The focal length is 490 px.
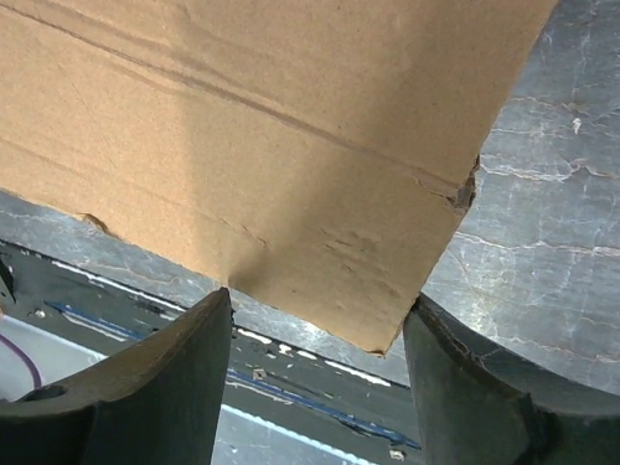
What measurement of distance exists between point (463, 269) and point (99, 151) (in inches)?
7.18

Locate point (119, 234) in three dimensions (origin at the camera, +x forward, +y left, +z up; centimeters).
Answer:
(15.1, 5.9, -0.1)

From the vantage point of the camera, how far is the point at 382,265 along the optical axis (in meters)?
0.124

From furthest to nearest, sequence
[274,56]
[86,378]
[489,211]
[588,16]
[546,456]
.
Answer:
[489,211] → [588,16] → [274,56] → [86,378] → [546,456]

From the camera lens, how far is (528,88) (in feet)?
0.606

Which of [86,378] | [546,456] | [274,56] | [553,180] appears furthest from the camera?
[553,180]

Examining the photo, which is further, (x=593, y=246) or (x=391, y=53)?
(x=593, y=246)

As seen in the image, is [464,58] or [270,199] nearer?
[464,58]

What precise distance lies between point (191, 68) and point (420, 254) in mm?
69

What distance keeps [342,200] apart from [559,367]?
21.2cm

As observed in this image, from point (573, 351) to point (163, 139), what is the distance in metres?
0.235

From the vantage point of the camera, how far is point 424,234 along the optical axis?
4.53 inches

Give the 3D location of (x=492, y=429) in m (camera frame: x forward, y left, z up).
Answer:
(0.071, -0.028, -0.030)

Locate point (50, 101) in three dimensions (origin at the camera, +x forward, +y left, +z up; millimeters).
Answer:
(131, 69, 35)

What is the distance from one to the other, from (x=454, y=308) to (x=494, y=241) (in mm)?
52

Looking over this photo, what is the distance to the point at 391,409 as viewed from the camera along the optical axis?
34.5 centimetres

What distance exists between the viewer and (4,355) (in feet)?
1.924

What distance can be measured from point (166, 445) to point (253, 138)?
0.069m

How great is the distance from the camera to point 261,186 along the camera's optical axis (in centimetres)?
12.3

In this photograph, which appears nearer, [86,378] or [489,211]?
[86,378]

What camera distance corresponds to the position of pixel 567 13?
166mm

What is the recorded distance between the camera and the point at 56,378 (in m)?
0.563

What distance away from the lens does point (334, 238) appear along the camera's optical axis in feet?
0.408
